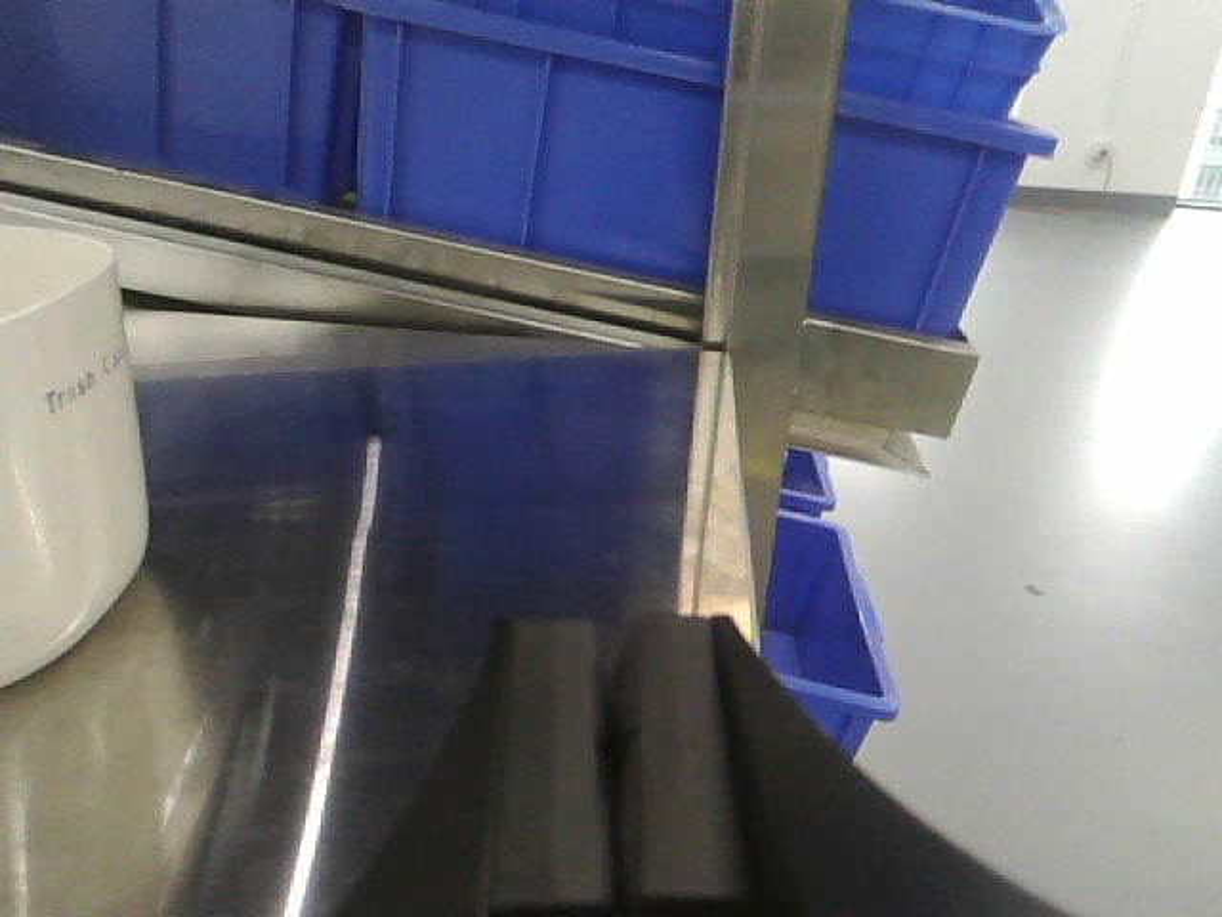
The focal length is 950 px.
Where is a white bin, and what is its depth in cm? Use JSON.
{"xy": [58, 480], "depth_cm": 29.0}
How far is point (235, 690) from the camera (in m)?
0.300
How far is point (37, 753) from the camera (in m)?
0.276
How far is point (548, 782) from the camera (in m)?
0.085
